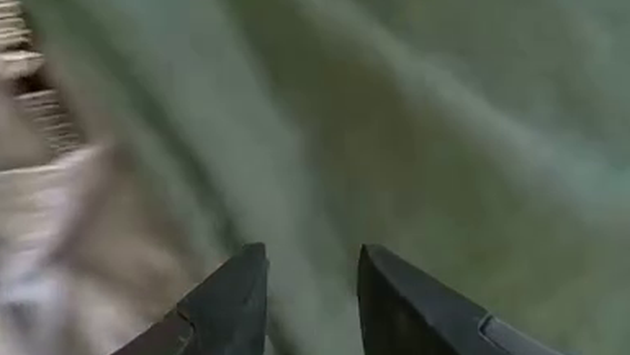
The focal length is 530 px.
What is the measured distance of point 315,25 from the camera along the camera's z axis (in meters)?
0.182

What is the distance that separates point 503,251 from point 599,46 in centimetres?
9.2

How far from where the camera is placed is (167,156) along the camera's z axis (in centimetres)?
16.0

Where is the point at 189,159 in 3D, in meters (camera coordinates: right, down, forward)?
(-0.040, -0.006, 0.162)

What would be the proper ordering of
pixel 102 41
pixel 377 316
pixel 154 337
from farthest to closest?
pixel 102 41 > pixel 377 316 > pixel 154 337

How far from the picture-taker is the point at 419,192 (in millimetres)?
199

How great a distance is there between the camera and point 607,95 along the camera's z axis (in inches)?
9.01

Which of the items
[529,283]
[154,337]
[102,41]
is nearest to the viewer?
[154,337]

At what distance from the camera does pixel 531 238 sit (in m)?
0.214

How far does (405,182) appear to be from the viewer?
0.646 ft

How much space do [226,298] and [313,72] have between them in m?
0.120

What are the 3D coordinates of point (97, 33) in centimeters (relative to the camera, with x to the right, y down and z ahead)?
(-6.5, -4.3, 15.0)

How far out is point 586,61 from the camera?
0.224m

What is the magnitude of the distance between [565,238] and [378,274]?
0.511ft

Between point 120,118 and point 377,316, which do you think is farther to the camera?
point 120,118

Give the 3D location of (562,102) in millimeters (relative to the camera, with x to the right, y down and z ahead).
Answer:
(96, -30, 222)

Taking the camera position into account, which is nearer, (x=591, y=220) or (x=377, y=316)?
(x=377, y=316)

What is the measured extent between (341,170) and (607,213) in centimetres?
11.2

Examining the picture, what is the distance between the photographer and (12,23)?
145mm

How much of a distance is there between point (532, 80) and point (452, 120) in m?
0.042

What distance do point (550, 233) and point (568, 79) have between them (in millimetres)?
61

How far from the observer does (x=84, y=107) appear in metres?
0.151

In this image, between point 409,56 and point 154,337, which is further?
point 409,56
